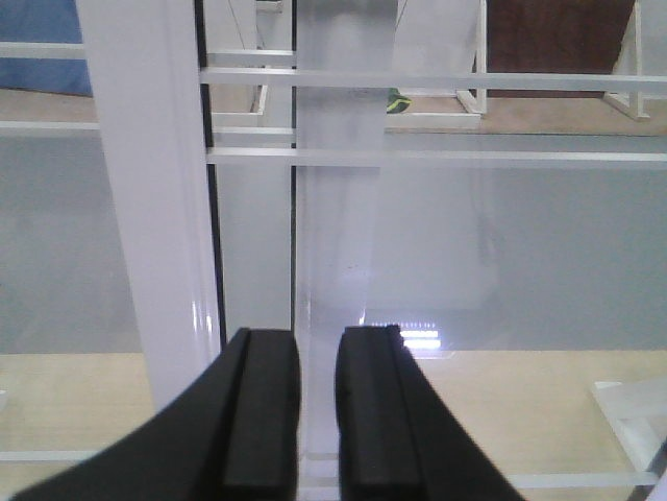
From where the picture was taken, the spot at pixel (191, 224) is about 17.1 in away.
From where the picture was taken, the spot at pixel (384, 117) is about 17.0 in away.
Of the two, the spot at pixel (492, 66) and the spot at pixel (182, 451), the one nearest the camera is the spot at pixel (182, 451).
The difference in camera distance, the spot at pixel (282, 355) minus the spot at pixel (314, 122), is -12.8 in.
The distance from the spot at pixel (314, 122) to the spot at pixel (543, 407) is 37.4 in.
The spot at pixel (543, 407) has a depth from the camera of 43.4 in.
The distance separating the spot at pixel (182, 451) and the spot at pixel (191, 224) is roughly 14.7 in.
